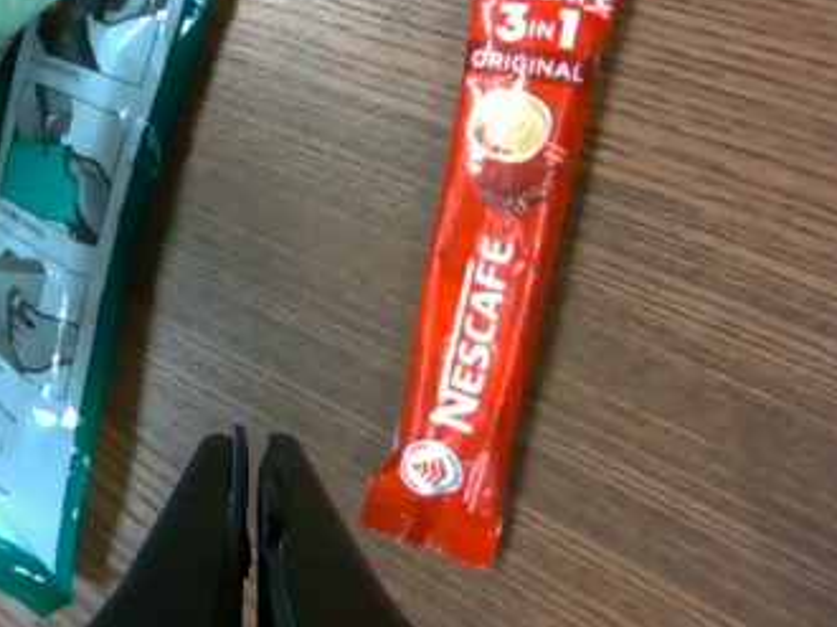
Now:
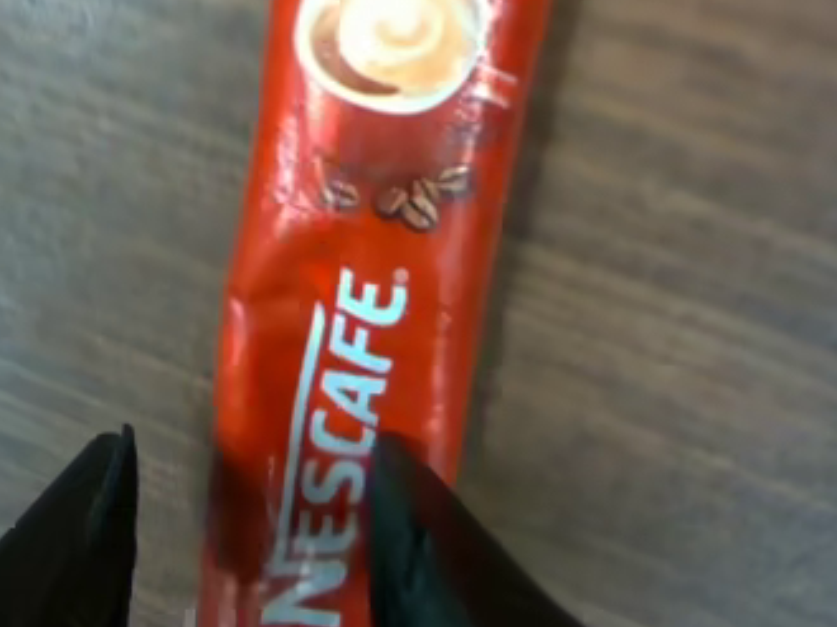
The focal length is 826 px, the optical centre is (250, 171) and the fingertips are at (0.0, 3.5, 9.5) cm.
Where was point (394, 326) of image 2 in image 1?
[507, 263]
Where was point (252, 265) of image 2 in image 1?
[441, 235]
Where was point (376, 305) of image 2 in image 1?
[499, 253]
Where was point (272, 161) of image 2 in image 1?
[454, 185]
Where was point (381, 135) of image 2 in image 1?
[502, 172]
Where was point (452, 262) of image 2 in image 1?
[535, 234]
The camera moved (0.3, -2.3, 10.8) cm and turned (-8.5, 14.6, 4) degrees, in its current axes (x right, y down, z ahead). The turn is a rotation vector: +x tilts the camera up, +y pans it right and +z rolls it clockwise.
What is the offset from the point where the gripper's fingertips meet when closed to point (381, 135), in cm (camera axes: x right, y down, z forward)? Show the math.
Same point in image 1: (502, 172)
Lens distortion: too large to triangulate
Estimated depth ~ 8.0 cm
Right of the camera = (x - centre x) * depth / focal length = (381 - 250) * 8.0 / 826 = 1.3 cm
Down from the camera = (y - centre y) * depth / focal length = (135 - 171) * 8.0 / 826 = -0.3 cm
From the fingertips = (right, down, depth) - fingertips = (1.3, -0.3, 8.0) - (0.0, 3.5, 9.5) = (1.3, -3.8, -1.5) cm
Between the fingers? no
